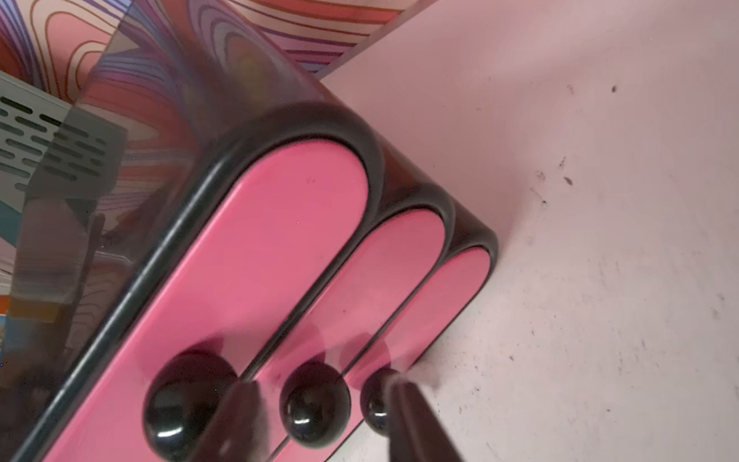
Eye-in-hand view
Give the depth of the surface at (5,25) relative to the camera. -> It's about 33.9 cm away.
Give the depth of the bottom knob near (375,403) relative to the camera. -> It's about 21.1 cm away.
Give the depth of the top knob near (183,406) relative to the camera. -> It's about 11.5 cm away.
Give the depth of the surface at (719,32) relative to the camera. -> It's about 20.4 cm away.
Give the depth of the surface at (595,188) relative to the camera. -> It's about 21.8 cm away.
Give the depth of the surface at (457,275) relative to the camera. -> It's about 20.4 cm away.
